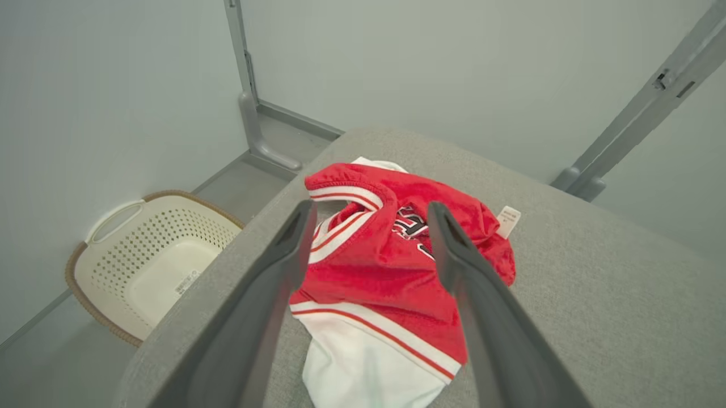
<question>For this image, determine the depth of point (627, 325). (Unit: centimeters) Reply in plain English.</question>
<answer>The distance from the camera to point (627, 325) is 27.5 cm.</answer>
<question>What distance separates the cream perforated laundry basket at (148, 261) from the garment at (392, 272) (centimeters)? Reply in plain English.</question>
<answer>The estimated distance from the garment at (392, 272) to the cream perforated laundry basket at (148, 261) is 66.1 cm.</answer>
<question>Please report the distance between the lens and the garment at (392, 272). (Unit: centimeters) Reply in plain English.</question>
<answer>From where the picture was taken, the garment at (392, 272) is about 21.7 cm away.</answer>
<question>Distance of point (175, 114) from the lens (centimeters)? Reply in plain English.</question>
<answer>Measured from the camera, point (175, 114) is 56.1 cm away.</answer>
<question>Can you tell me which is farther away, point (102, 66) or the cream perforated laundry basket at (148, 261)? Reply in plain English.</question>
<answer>For point (102, 66) versus the cream perforated laundry basket at (148, 261), the deeper object is the cream perforated laundry basket at (148, 261).</answer>
